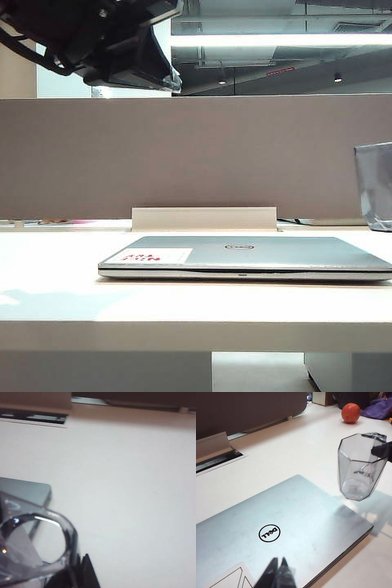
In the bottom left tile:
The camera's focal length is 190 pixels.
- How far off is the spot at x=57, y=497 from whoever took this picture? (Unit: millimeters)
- Approximately 291 millimeters.
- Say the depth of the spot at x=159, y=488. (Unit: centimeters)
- 31.9 centimeters, roughly.
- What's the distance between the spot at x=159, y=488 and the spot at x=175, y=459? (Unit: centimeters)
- About 9.9 centimeters, straight-line.
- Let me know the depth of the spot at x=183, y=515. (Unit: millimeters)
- The depth is 281 millimeters.
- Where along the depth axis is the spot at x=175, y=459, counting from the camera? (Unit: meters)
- 0.380 meters from the camera.
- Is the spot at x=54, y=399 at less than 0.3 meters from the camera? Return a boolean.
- False
